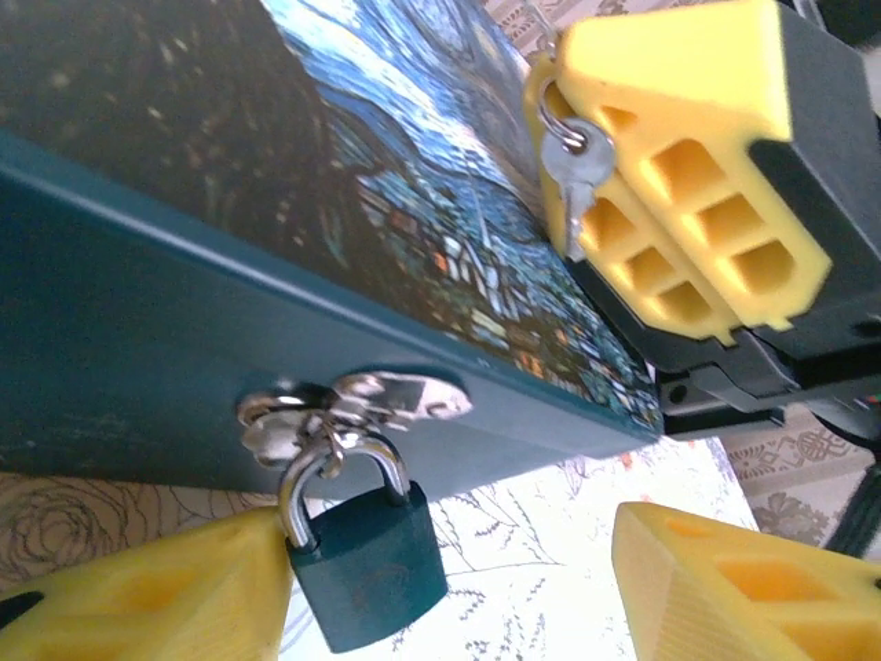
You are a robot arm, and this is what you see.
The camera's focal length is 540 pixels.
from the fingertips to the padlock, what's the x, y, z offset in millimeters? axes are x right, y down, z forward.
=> (-14, 1, -11)
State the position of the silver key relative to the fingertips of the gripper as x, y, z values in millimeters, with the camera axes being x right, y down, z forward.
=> (23, -64, 6)
